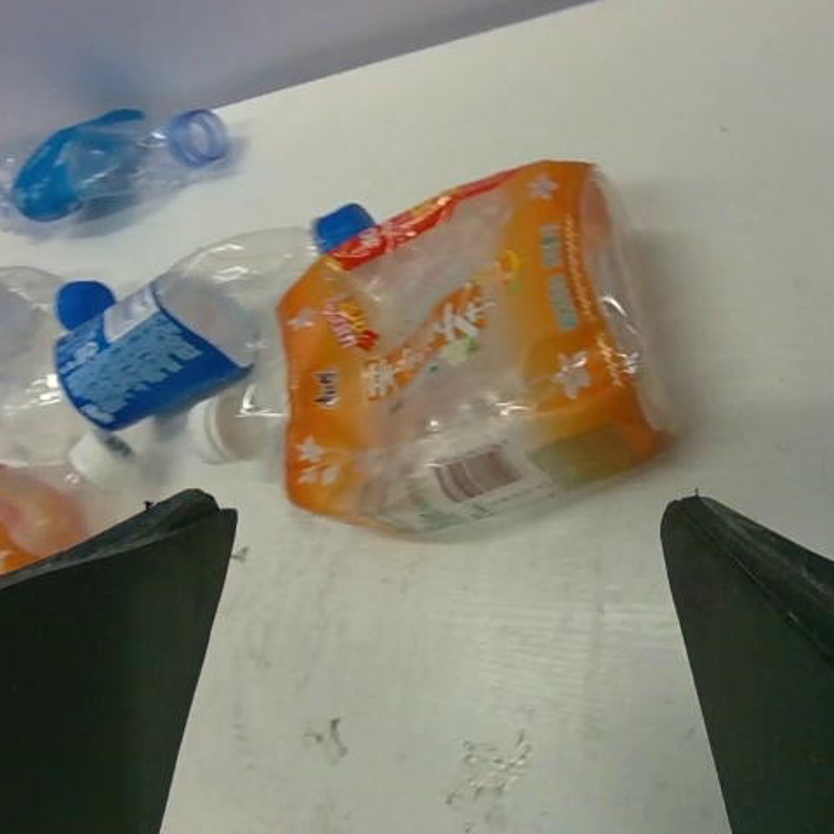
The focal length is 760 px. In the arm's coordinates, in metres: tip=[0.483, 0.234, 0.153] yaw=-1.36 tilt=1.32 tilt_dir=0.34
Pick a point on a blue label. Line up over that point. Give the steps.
Blue label: pixel (141, 369)
Where the gripper would land: (629, 612)
Error right in the picture: about -0.205 m
Error up in the picture: about 0.117 m
Picture right, in the arm's axes = (cos(yaw), sin(yaw)) = (cos(-1.36), sin(-1.36)) = (0.209, -0.978)
Picture up, in the arm's axes = (-sin(yaw), cos(yaw)) = (0.978, 0.209)
Move = error right * picture right + error up * picture up = -0.205 * (0.209, -0.978) + 0.117 * (0.978, 0.209) = (0.072, 0.225) m
Goal = tip + move = (0.483, 0.234) + (0.072, 0.225) = (0.555, 0.459) m
Length of the move = sqrt(0.072^2 + 0.225^2) = 0.236 m
Already lined up (within 0.02 m)? 0.236 >= 0.02, so no
